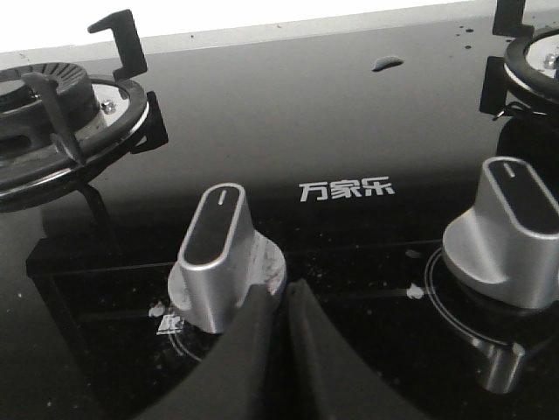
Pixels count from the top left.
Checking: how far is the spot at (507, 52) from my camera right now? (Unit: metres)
0.326 m or so.

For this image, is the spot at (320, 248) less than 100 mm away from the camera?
Nope.

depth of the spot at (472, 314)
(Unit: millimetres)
152 mm.

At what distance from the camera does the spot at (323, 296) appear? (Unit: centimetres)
About 16.5 cm.

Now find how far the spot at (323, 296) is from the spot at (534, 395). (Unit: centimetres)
It comes to 7.2 cm.

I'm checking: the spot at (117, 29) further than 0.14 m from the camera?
Yep.

